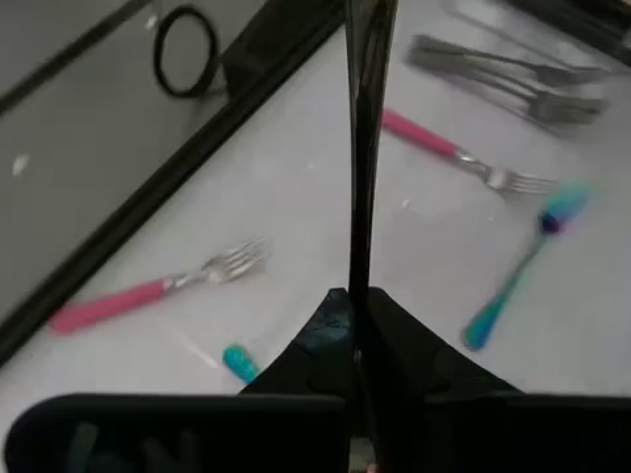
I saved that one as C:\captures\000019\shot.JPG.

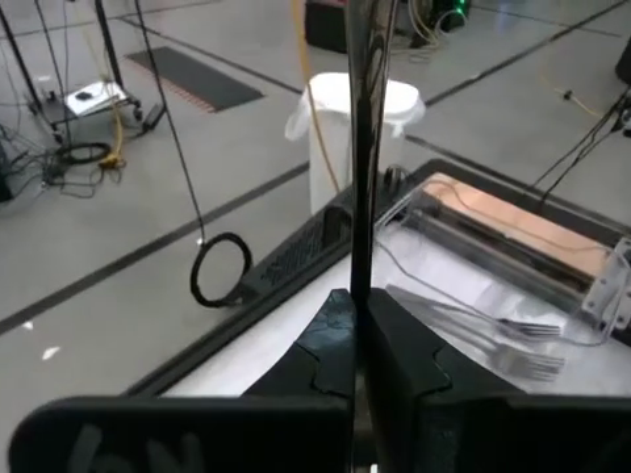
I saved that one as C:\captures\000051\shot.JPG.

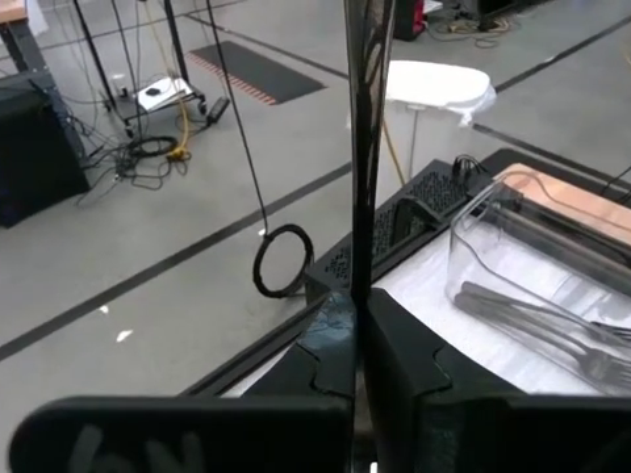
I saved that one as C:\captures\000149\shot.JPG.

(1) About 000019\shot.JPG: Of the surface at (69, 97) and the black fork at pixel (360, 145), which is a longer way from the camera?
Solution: surface at (69, 97)
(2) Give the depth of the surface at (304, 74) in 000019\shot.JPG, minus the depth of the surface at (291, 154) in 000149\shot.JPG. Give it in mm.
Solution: -1969
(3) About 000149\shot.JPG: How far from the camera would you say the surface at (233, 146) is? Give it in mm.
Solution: 2536
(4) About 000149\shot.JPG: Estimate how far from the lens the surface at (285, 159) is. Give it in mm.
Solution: 2392
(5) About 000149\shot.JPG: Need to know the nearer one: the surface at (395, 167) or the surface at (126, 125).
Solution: surface at (395, 167)
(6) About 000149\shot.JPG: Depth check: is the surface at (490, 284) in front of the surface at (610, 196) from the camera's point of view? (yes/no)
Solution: yes
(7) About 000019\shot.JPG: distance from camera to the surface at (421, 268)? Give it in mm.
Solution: 390
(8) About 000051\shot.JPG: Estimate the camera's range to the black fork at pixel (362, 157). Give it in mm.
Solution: 92
